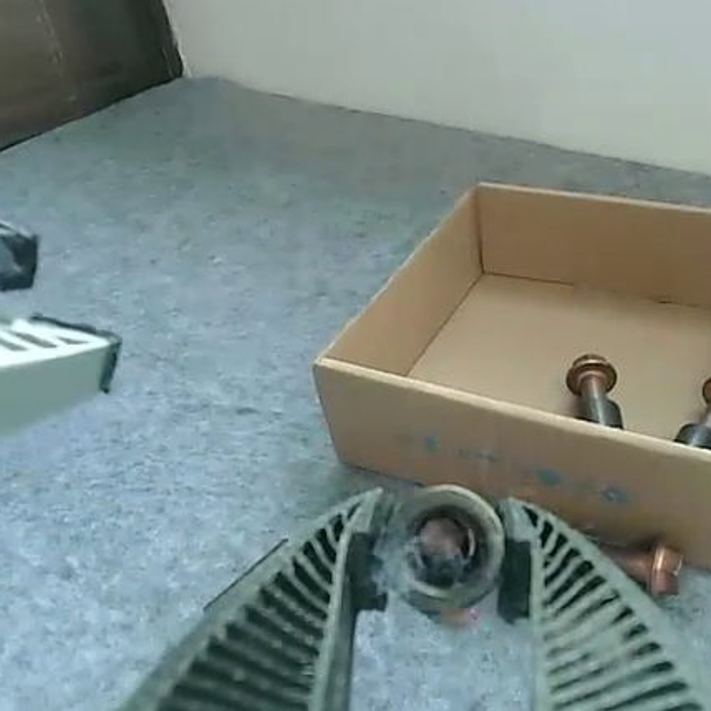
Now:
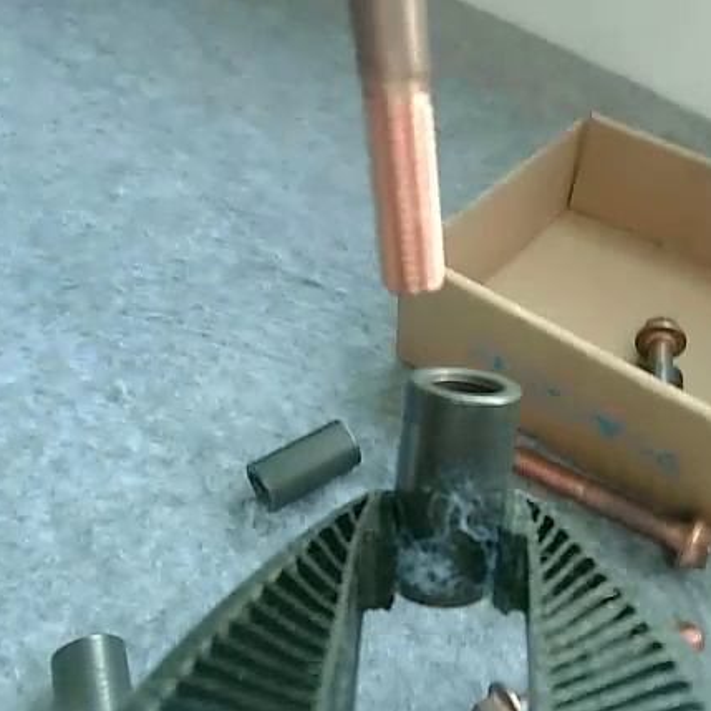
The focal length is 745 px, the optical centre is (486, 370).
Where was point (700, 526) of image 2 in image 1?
[661, 551]
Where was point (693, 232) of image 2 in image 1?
[602, 265]
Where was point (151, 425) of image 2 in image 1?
[107, 593]
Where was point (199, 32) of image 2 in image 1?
[108, 201]
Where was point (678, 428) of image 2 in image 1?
[611, 460]
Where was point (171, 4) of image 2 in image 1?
[78, 182]
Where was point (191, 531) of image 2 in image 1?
hidden
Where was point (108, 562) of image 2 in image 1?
out of view
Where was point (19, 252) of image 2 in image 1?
out of view
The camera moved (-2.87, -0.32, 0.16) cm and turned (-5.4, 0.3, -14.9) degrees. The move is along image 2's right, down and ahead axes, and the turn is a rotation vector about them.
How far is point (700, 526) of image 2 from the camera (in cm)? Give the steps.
Match in image 1: (661, 551)
Lens distortion: small
Corrected for the turn = (661, 551) rotated by (5.4, -0.3, 14.9) degrees = (611, 516)
Shift in x = 611 - 700 = -89 px
Pixels from centre = 611 - 486 = 125 px
Depth = (focal length × move right - pixels from centre × move ahead) / shift = (745 × (-2.87) - 125 × 0.16) / (-89) = (-2138.15 - 20) / (-89) = -2158.15 / (-89) = 24.2 cm
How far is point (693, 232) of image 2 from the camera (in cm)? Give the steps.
Match in image 1: (602, 265)
Lens distortion: small
Corrected for the turn = (602, 265) rotated by (5.4, -0.3, 14.9) degrees = (632, 227)
Shift in x = 632 - 693 = -61 px
Pixels from centre = 632 - 486 = 146 px
Depth = (focal length × move right - pixels from centre × move ahead) / shift = (745 × (-2.87) - 146 × 0.16) / (-61) = (-2138.15 - 23.36) / (-61) = -2161.51 / (-61) = 35.4 cm
